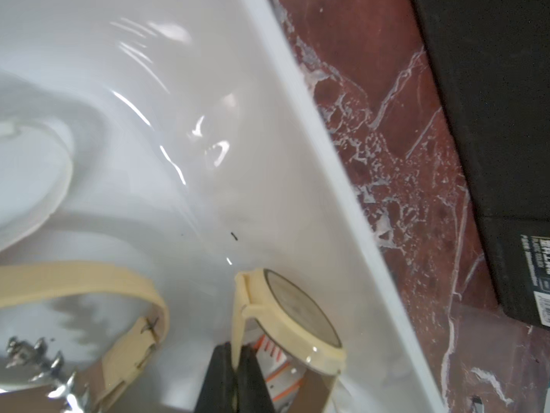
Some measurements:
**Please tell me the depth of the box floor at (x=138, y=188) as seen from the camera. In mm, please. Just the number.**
90

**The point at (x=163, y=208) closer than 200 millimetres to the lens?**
Yes.

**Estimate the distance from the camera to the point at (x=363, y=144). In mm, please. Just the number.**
176

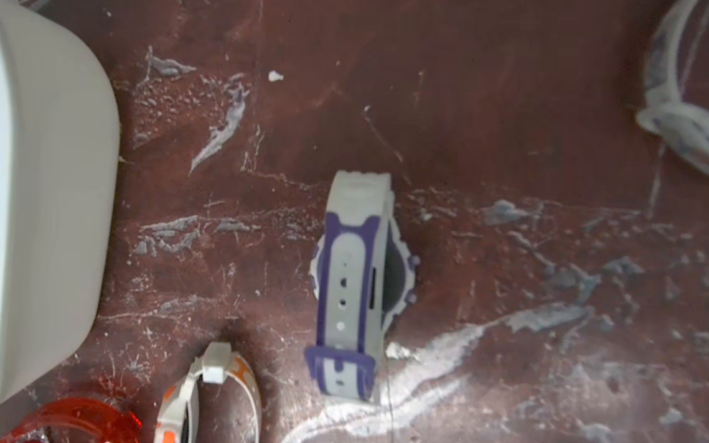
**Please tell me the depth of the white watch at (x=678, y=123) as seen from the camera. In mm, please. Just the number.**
124

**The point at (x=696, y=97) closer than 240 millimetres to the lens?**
Yes.

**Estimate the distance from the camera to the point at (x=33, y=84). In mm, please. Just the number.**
104

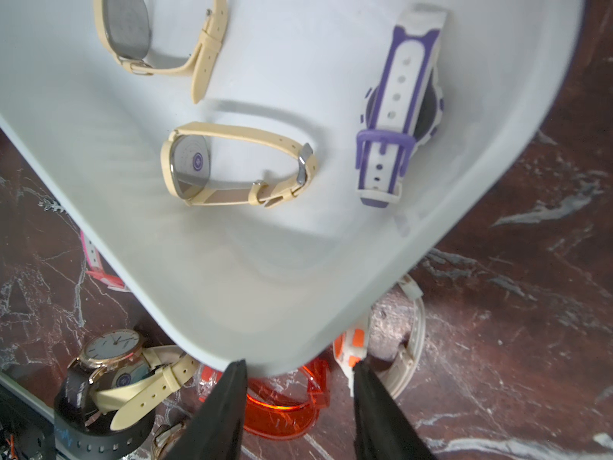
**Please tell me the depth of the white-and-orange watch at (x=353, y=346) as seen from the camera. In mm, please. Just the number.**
116

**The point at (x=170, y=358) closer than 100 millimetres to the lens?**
No.

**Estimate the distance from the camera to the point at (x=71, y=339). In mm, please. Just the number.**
253

